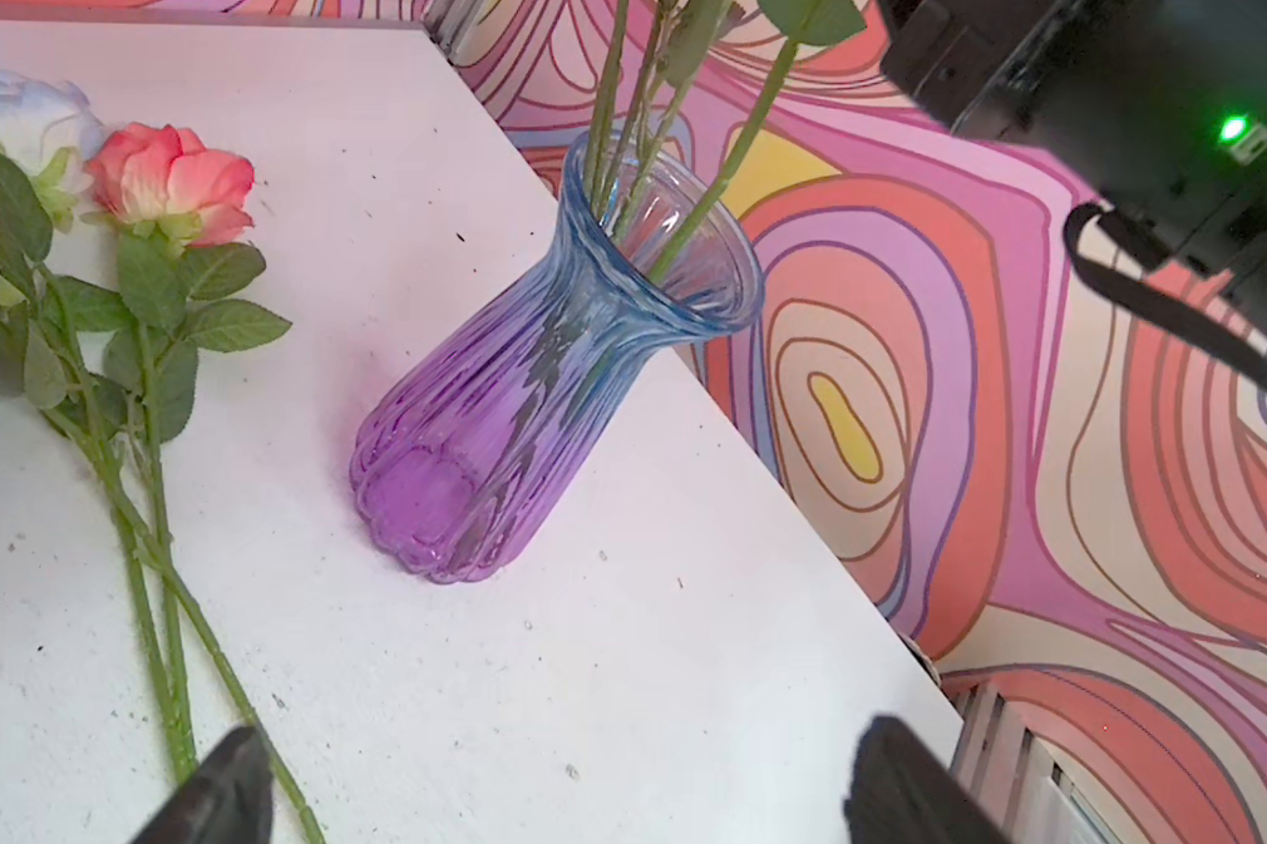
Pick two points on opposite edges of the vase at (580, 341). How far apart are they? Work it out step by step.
Real span ≈ 22.7 cm
Opposite edges: (405, 571), (700, 186)
Span in the image = sqrt((700 - 405)^2 + (571 - 186)^2) = 485 px
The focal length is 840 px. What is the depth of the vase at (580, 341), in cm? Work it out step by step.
Depth = focal length * real span / span in the image = 840 * 22.7 / 485 = 39.3 cm
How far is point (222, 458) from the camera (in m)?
0.415
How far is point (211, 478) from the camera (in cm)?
40.6
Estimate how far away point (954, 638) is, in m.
0.680
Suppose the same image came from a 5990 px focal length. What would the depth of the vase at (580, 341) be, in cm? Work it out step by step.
Depth = focal length * real span / span in the image = 5990 * 22.7 / 485 = 280.4 cm
